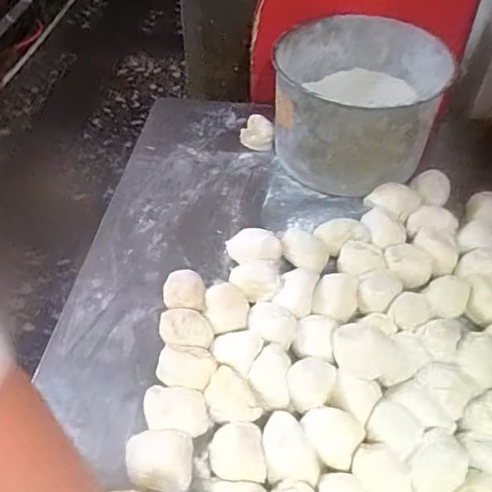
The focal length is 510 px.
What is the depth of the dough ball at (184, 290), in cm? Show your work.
Opposite edges: (162, 290), (205, 290)
True size ≈ 4.5 cm
Size in the image = 205 − 162 = 43 px
Depth = focal length × true size ÷ size in the image = 510 × 4.5 ÷ 43 = 53.4 cm
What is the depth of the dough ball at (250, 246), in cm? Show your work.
Opposite edges: (225, 247), (281, 243)
True size ≈ 6.3 cm
Size in the image = √((281 − 225)² + (247 − 243)²) = 56 px
Depth = focal length × true size ÷ size in the image = 510 × 6.3 ÷ 56 = 57.4 cm
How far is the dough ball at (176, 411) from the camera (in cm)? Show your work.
Opposite edges: (143, 413), (208, 414)
True size ≈ 5.8 cm
Size in the image = √((208 − 143)² + (414 − 413)²) = 65 px
Depth = focal length × true size ÷ size in the image = 510 × 5.8 ÷ 65 = 45.5 cm
